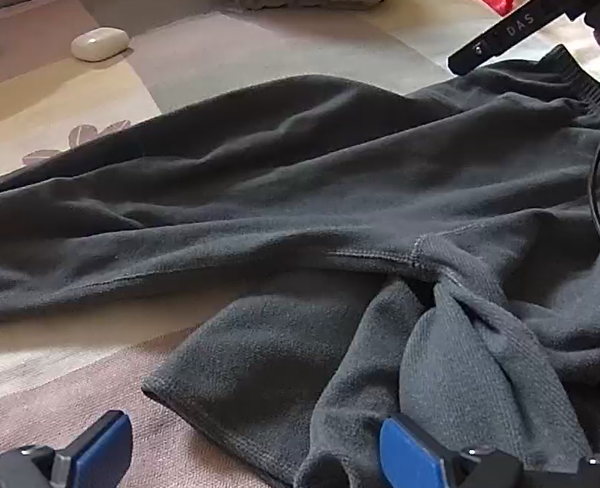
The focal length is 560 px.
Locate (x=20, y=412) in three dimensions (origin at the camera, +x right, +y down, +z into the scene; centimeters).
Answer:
(-12.5, 7.4, 21.8)

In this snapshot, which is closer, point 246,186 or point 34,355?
point 34,355

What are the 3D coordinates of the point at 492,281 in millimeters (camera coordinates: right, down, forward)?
(75, 13, 206)

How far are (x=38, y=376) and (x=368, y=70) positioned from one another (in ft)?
1.16

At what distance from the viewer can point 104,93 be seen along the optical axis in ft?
1.41

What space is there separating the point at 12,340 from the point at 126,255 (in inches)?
2.92

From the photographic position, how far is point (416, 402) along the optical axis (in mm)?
191

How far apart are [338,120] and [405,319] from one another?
16.4 cm

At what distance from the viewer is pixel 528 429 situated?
0.523ft

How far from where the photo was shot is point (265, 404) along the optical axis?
0.703 feet

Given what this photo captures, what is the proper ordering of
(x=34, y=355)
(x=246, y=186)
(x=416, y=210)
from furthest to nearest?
(x=246, y=186) → (x=416, y=210) → (x=34, y=355)

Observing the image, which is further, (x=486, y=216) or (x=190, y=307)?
(x=486, y=216)

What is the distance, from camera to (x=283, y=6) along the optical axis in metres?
0.57

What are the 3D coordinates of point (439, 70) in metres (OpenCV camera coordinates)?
(0.124, -0.154, 0.464)

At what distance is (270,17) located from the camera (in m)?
0.54

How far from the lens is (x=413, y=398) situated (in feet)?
0.64

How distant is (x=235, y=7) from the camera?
1.863 feet

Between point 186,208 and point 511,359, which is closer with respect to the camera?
point 511,359

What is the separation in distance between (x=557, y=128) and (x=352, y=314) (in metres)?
0.25

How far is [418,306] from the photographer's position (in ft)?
0.77

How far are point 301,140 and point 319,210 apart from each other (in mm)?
58

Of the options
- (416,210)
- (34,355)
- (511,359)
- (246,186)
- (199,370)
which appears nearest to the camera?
(511,359)

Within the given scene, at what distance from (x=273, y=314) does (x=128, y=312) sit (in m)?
0.08
